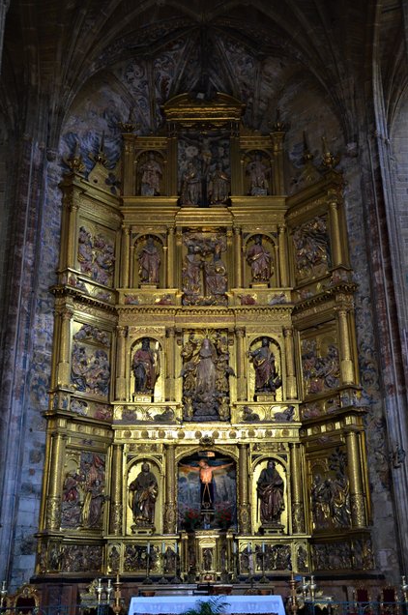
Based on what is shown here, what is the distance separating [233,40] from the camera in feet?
77.3

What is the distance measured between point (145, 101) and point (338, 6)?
22.1ft

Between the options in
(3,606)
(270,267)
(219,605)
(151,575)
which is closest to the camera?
(219,605)

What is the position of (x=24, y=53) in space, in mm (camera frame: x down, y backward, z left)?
(-6997, -20656, 4944)

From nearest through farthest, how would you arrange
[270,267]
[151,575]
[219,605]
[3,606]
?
[219,605] < [3,606] < [151,575] < [270,267]

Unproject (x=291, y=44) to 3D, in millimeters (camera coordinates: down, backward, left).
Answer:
(-7866, -22453, -2622)

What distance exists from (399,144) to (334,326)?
567 cm

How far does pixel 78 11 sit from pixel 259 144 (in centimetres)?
656

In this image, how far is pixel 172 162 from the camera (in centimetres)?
2309

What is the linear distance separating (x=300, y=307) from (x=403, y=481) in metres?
5.84

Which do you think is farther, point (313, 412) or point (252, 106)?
point (252, 106)

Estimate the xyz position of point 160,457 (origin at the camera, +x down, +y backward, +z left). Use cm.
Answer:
(394, -1966, 113)

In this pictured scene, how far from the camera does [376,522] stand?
1733 cm

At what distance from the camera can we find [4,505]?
16.8 meters

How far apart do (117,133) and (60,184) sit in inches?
136

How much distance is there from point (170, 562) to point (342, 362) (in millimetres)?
6571

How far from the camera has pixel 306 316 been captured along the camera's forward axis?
20.6 meters

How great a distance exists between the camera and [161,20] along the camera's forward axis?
23000mm

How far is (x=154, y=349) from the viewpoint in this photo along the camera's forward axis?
2094 cm

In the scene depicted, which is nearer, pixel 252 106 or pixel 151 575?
pixel 151 575

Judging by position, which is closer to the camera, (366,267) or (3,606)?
(3,606)

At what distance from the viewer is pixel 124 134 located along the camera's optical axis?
23.0m

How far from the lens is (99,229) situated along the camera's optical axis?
21.7m
